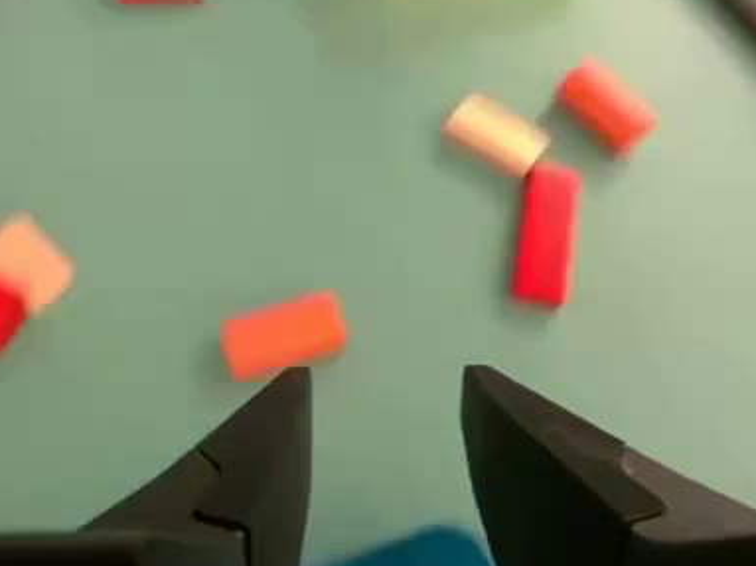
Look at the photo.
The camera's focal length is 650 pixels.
- Which direction on screen, down or up, brings the orange-salmon block seen at <287, 334> to the red bar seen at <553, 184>?
- Up
- I need to know whether the red bar is narrow enough for fingers that open to 4.7 centimeters. Is it? Reply YES or NO.
- YES
- Moving the red bar toward the small tan cube seen at <22, 257>: is that a move to the left or to the right in this view?
- Left
